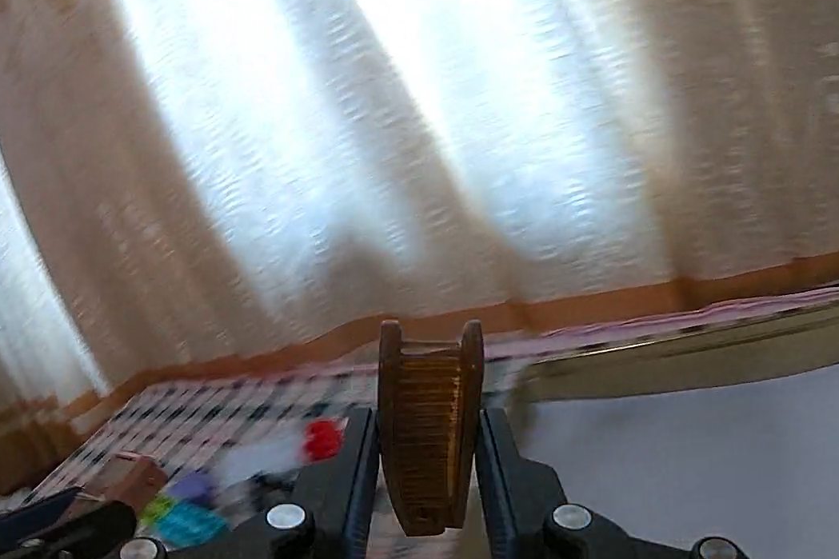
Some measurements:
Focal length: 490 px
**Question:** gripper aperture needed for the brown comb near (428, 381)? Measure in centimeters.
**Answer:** Approximately 2.1 cm

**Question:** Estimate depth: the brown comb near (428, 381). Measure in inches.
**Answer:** Approximately 4.1 in

